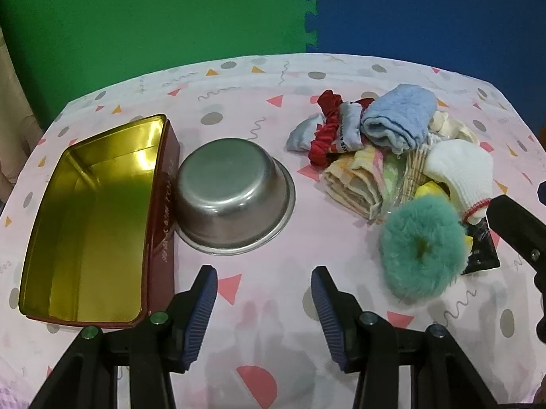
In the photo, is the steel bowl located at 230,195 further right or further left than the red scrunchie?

Left

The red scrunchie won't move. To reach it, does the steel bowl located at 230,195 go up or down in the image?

Up

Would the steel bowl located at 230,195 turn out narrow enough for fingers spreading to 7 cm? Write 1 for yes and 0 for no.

0

